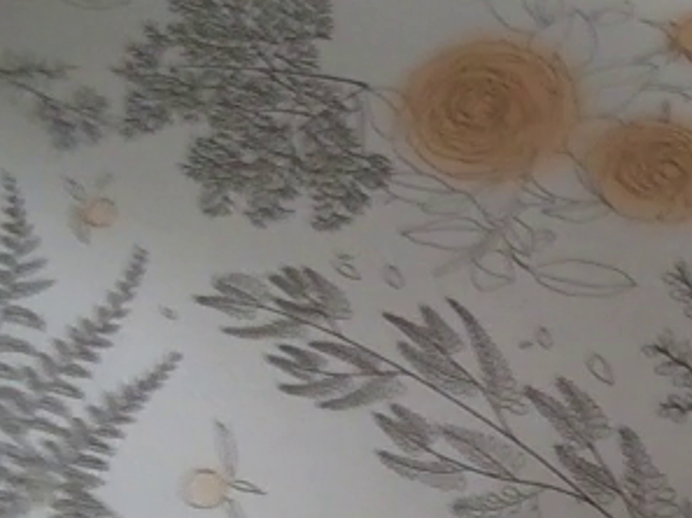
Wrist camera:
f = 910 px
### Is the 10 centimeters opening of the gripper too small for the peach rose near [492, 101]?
no

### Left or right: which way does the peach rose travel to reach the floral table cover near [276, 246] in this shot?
left

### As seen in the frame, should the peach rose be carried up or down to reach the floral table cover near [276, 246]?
down

